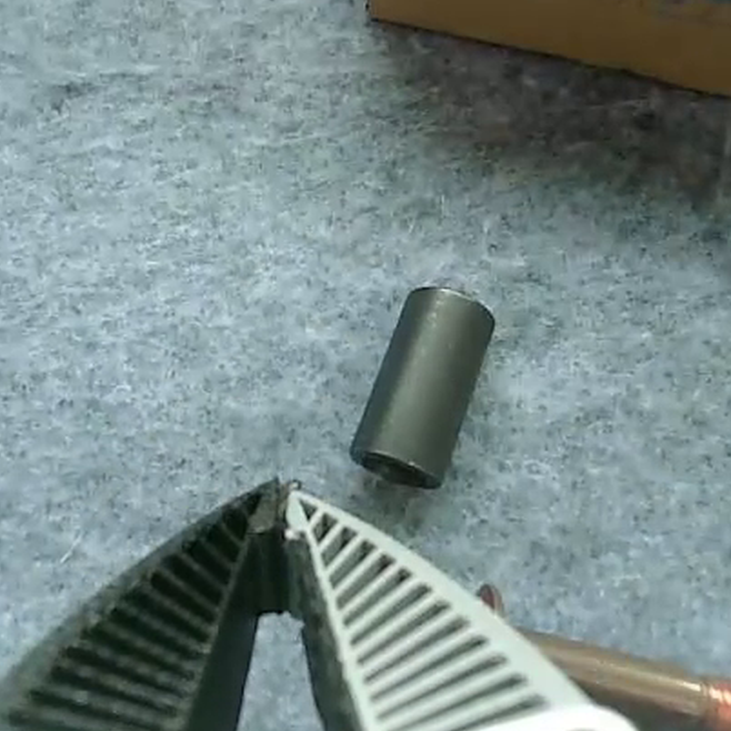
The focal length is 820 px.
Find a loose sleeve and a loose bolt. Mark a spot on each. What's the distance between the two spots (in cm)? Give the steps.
Loose sleeve: at (424, 388), depth ≈ 14.6 cm
Loose bolt: at (680, 695), depth ≈ 13.7 cm
Offset across the image ≈ 6.6 cm
Depth offset = 14.6 − 13.7 = 0.9 cm
Straight-line distance = √(offset across the image² + depth offset²) = √(6.6² + 0.9²) = 6.7 cm
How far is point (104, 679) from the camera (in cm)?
8.8
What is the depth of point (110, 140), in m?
0.18
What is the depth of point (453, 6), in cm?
17.5
